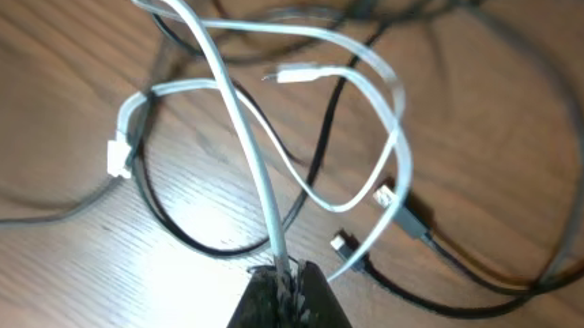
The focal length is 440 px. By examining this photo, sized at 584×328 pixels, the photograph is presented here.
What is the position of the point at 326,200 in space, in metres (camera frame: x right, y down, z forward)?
(0.023, 0.024, 0.299)

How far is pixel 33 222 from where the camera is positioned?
1.094 ft

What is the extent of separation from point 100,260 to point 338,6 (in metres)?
0.251

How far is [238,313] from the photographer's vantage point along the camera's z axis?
0.080 meters

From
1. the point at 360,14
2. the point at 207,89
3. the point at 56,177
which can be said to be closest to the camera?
the point at 360,14

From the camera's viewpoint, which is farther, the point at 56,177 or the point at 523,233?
the point at 56,177

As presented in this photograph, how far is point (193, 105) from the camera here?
0.299 metres

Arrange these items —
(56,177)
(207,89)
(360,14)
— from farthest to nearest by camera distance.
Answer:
(56,177)
(207,89)
(360,14)

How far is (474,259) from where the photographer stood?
0.293m

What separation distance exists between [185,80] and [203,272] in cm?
13.8

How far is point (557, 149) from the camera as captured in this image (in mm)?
274

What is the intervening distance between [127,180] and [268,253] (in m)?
0.115

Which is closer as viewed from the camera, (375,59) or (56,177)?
(375,59)

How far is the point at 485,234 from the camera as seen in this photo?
0.950 feet

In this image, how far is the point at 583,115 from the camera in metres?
0.269

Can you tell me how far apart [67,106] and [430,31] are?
25.4cm

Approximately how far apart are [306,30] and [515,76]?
13.1 centimetres

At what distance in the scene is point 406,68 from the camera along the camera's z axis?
27.7 cm

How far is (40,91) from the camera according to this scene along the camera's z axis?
31.3 cm

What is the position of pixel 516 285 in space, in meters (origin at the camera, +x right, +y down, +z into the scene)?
(0.146, 0.078, 0.293)

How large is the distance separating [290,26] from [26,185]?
0.759 ft

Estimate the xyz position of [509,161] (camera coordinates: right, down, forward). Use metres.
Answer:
(0.136, -0.002, 0.279)

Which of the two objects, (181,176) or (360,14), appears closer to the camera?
(360,14)
